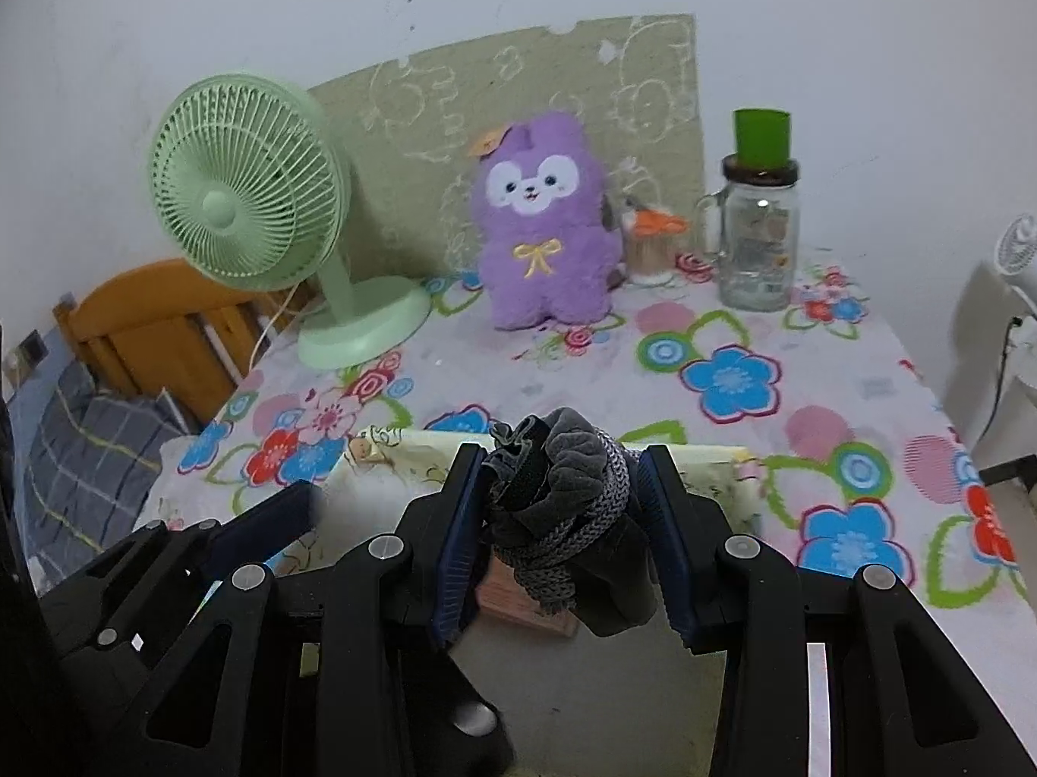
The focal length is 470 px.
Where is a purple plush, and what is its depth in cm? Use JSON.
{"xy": [547, 260], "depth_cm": 41.8}
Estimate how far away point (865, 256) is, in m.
0.51
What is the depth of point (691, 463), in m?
0.19
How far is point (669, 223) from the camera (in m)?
0.42
